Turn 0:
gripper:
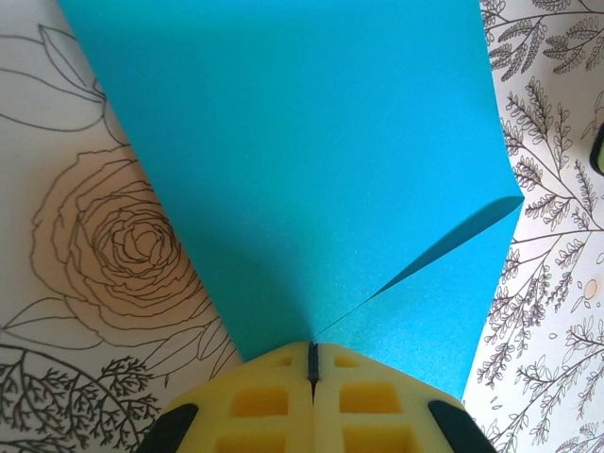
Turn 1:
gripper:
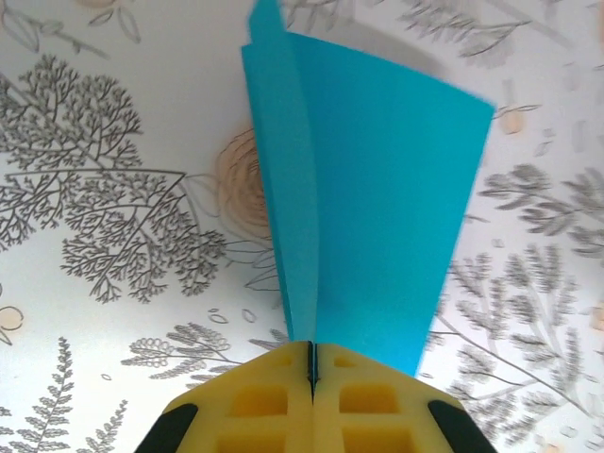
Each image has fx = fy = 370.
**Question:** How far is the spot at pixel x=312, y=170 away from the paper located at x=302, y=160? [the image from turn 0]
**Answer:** It's about 3 millimetres.

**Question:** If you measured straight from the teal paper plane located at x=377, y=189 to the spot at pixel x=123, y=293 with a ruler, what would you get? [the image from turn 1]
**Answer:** ~93 millimetres

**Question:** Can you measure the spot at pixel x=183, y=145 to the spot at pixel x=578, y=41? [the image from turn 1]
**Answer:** It's about 162 millimetres.

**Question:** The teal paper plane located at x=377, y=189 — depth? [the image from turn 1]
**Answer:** The depth is 133 millimetres.

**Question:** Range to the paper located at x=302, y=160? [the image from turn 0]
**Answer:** About 84 millimetres from the camera.

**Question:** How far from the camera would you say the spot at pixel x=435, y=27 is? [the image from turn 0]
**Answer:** The spot at pixel x=435, y=27 sits about 95 millimetres away.

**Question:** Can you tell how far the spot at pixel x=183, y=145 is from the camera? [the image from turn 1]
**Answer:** Close to 117 millimetres.

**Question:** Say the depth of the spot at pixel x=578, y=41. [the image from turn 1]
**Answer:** It's 149 millimetres away.

